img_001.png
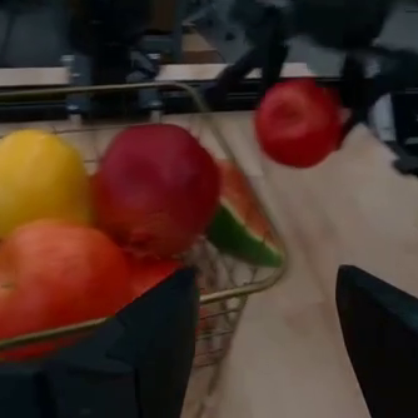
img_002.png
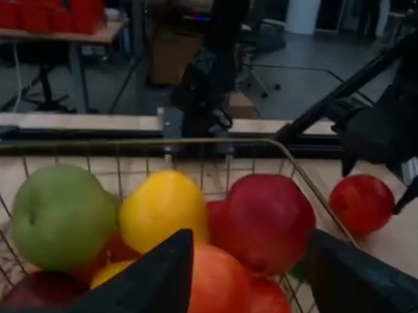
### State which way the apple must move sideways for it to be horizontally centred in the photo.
right

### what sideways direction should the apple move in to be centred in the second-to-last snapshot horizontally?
left

